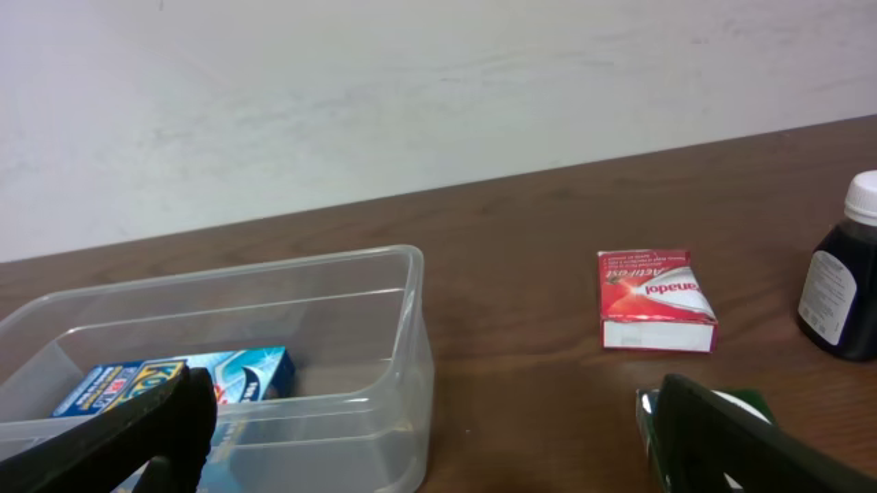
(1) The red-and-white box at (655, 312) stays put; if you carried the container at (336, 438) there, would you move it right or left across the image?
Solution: right
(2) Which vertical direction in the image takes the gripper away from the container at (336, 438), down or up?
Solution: up
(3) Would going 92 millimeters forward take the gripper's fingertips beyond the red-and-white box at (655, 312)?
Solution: no
